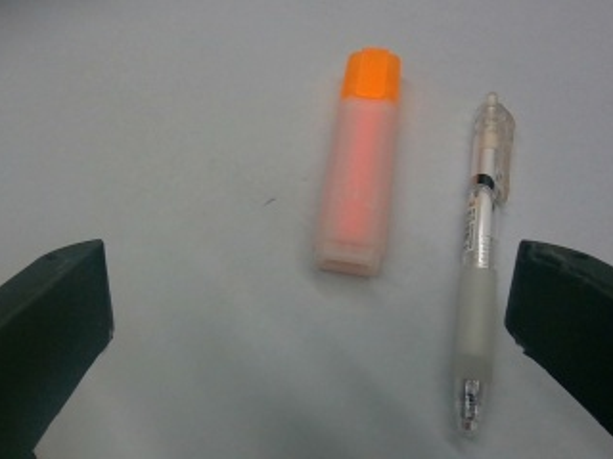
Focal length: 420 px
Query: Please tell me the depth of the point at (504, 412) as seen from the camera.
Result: Around 132 mm.
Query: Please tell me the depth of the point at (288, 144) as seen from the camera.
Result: Around 191 mm.
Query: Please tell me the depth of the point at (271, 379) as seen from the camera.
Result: Around 136 mm.
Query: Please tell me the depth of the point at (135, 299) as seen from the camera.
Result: Around 151 mm.
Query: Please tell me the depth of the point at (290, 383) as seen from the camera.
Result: Around 136 mm.
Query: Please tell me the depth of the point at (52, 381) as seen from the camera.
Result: Around 66 mm.
